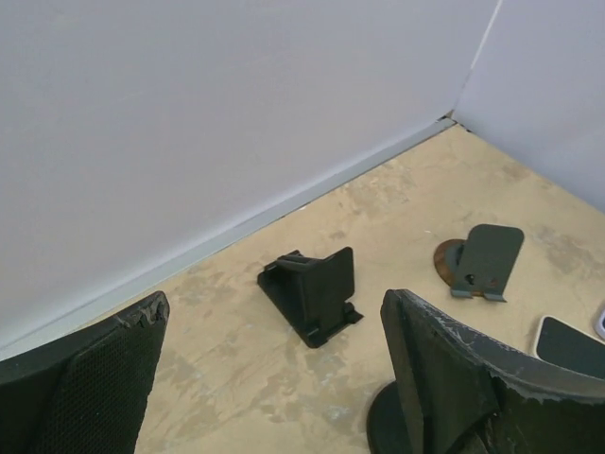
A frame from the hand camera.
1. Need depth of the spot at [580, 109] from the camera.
67.6 cm
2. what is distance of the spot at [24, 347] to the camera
42.0 cm
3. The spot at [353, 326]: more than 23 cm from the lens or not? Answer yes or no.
Yes
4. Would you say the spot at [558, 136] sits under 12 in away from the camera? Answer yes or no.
No
